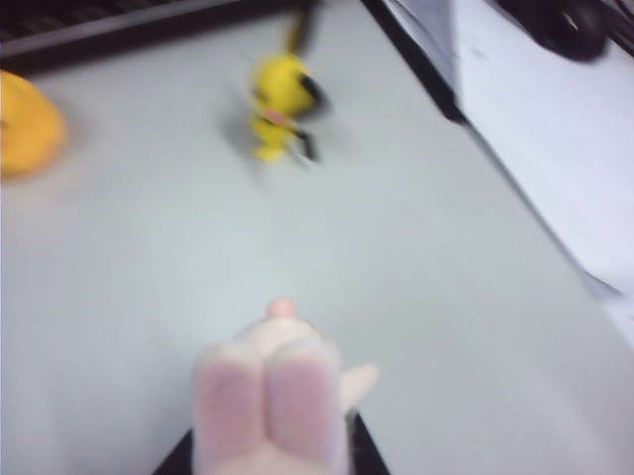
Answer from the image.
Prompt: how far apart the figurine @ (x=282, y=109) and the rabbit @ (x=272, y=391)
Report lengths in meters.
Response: 0.150

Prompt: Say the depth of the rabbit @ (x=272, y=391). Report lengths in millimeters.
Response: 83

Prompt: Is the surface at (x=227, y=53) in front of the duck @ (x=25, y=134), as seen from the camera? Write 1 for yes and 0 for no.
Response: 0

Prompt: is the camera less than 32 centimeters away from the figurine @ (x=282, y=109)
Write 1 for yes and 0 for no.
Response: 1

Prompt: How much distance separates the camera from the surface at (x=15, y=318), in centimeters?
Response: 16.0

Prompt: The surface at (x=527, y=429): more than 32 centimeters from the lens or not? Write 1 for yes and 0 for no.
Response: 0

